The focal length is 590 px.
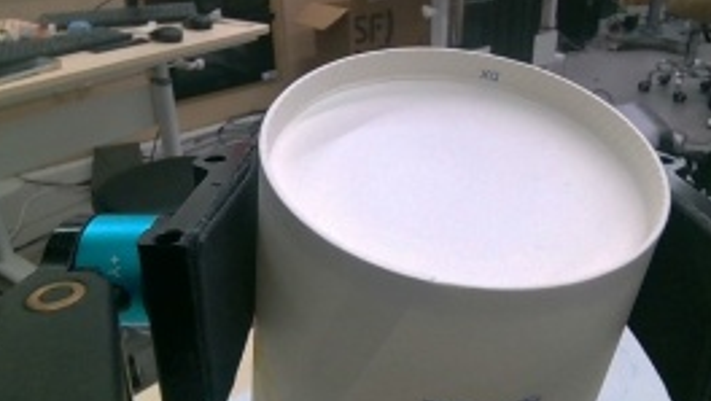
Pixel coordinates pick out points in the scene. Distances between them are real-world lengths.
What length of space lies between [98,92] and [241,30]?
0.498 m

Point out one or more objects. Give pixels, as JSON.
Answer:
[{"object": "cup", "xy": [456, 259]}]

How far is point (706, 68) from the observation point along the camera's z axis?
316.3 cm

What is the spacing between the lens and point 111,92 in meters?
1.771

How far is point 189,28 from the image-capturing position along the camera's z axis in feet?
5.224

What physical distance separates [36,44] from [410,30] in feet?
5.564

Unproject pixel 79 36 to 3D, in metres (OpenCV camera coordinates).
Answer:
(-0.681, -0.407, 1.452)

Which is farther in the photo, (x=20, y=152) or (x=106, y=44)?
(x=20, y=152)

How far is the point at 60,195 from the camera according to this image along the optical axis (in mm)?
2127

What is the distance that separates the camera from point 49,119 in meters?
1.655

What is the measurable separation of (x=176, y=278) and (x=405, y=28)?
2.714 metres

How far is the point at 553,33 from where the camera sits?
2.594 metres

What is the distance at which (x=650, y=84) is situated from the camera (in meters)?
3.050

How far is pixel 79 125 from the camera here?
1.721 metres

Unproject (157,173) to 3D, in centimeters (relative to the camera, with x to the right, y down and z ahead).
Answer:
(-42.4, -5.9, 127.2)

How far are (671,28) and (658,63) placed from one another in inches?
29.13
